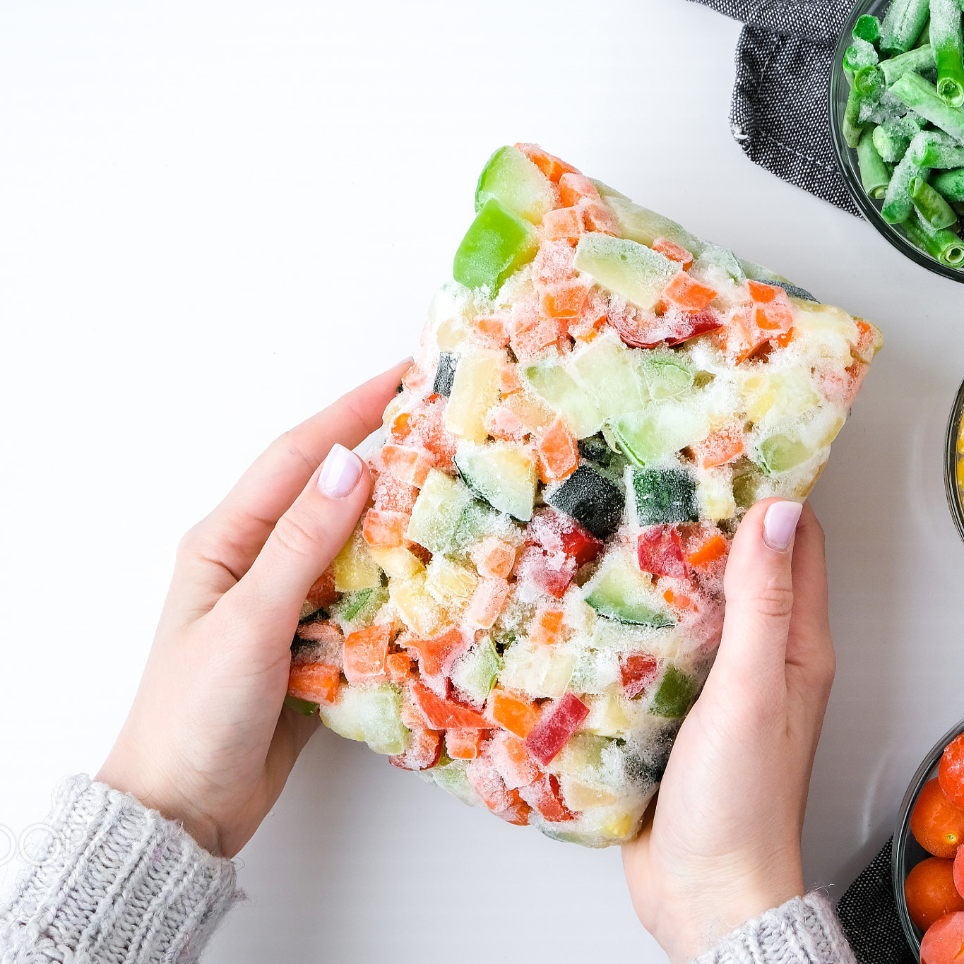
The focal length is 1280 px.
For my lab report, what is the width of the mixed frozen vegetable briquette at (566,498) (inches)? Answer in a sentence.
The mixed frozen vegetable briquette at (566,498) has a width of 4 in.
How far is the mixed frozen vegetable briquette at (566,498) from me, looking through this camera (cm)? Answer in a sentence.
The distance between the lens and the mixed frozen vegetable briquette at (566,498) is 40 cm.
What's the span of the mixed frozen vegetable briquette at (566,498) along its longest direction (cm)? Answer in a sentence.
Lengthwise, the mixed frozen vegetable briquette at (566,498) comes in at around 19 cm.
